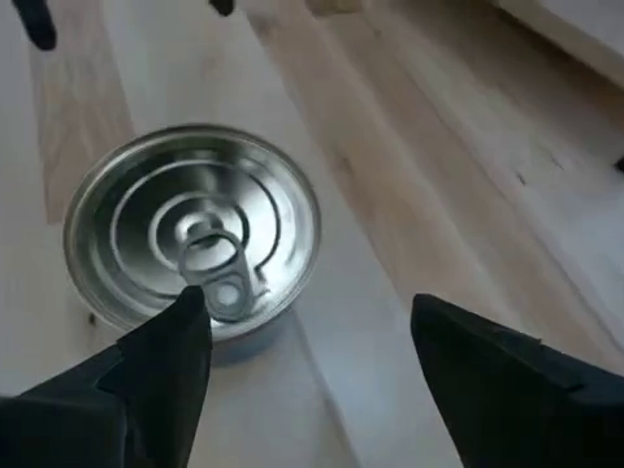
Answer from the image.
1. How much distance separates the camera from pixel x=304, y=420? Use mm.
about 151 millimeters
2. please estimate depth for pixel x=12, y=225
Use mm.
about 175 millimeters
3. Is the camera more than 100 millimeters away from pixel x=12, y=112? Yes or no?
yes
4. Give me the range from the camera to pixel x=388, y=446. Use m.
about 0.150 meters
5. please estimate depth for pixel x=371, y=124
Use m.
about 0.234 meters
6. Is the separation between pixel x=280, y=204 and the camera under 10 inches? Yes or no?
yes
